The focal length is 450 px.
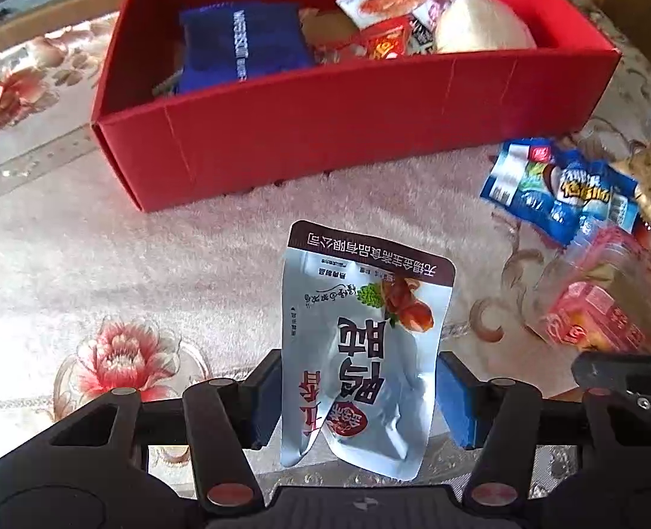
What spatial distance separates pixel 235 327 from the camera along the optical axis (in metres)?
0.197

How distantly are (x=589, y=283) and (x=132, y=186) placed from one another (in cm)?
20.8

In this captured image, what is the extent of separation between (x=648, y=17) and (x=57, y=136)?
2.004ft

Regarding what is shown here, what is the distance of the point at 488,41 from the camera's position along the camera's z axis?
8.62 inches

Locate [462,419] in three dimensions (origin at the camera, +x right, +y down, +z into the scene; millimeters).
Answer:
(35, 40, 107)

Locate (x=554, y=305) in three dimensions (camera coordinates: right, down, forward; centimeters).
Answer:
(8.4, 1.5, 14.9)

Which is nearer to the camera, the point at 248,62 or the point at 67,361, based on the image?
the point at 67,361

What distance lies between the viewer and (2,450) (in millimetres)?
165

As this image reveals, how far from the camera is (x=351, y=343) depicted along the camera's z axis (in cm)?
14.7

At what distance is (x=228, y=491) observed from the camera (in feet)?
0.207

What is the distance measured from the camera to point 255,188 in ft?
0.768

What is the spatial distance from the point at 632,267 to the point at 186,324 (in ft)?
0.629

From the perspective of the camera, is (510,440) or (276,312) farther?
(276,312)

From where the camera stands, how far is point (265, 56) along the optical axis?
214 mm

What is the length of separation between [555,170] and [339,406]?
17.4 centimetres

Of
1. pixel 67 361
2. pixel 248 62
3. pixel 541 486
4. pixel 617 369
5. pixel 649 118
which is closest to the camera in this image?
pixel 617 369

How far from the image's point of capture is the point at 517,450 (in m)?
0.069

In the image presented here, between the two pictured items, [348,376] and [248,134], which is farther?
[248,134]

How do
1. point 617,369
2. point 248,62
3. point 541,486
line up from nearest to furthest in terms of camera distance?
1. point 617,369
2. point 541,486
3. point 248,62

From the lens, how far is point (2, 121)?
281 mm

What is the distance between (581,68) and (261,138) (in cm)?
17.7

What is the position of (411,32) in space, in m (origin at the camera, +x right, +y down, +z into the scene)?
(0.056, -0.158, 0.271)

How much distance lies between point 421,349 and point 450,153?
0.450 feet
